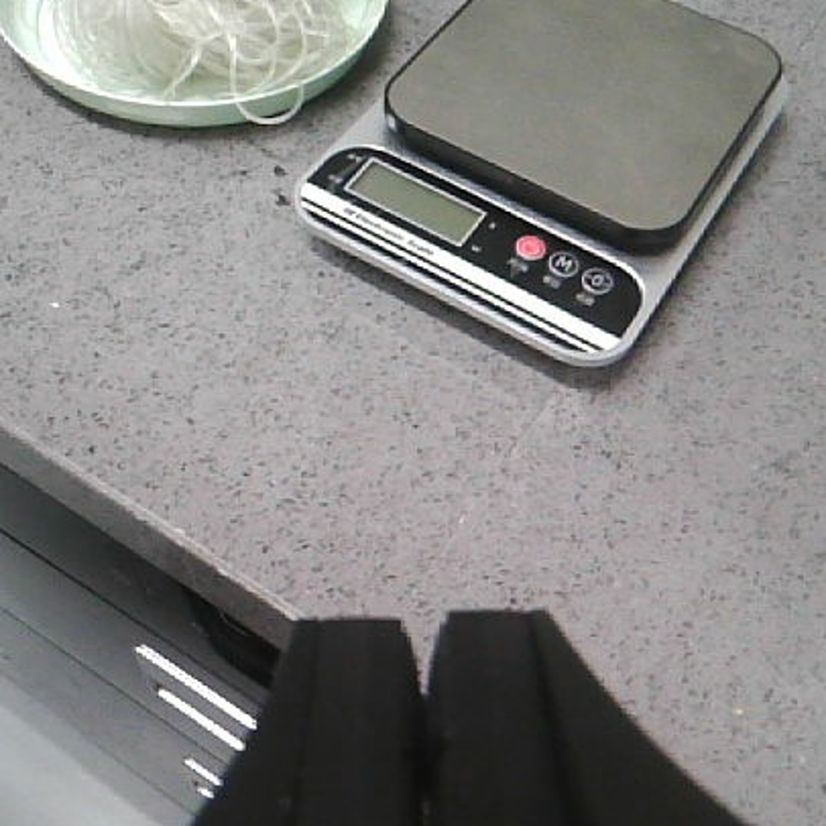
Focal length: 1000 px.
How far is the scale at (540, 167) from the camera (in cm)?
41.8
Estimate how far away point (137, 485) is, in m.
0.345
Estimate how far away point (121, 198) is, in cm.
41.8
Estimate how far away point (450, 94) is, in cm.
41.6
